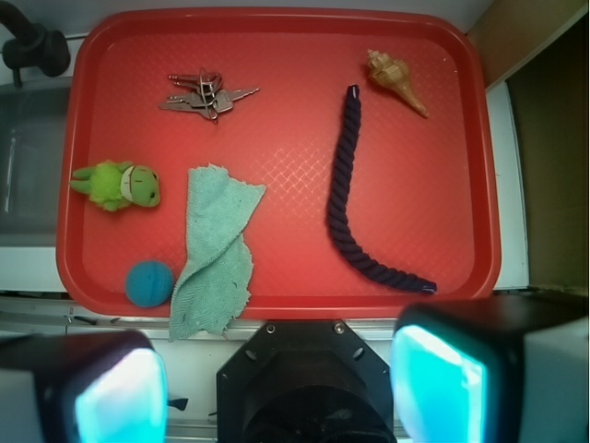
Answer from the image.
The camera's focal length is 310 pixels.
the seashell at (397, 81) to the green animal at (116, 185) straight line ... 266 millimeters
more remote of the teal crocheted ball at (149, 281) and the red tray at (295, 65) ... The red tray
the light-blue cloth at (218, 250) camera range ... 263 millimeters
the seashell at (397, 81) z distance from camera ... 273 millimeters
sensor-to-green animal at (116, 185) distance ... 252 millimeters
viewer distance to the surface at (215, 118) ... 284 millimeters
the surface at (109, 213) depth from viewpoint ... 280 millimeters
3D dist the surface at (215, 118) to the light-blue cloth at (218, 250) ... 124 millimeters
